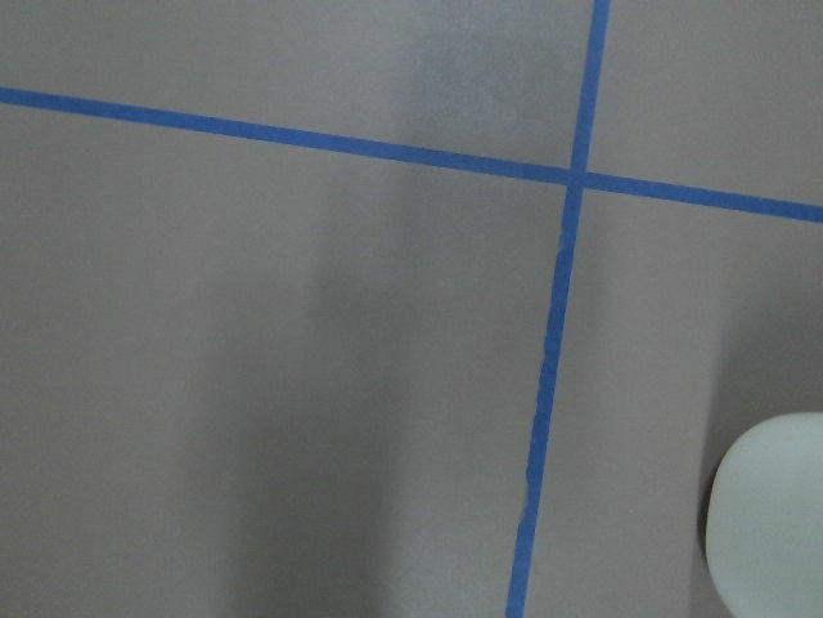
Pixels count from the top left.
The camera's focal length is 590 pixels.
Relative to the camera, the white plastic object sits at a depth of 295 mm.
